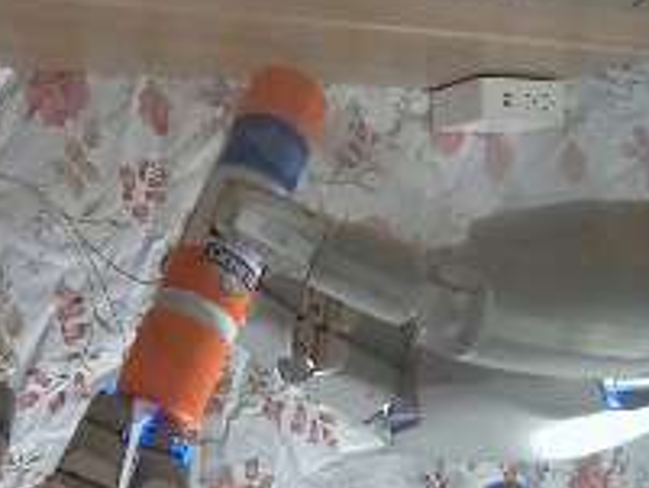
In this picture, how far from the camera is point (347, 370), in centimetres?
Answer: 25.5 cm.
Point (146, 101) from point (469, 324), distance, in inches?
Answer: 22.2 in.
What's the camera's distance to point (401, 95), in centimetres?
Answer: 91.4 cm.
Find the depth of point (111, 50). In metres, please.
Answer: 0.620 m.
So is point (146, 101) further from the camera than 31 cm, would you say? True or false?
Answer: True.
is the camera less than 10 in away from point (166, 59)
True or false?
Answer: False.
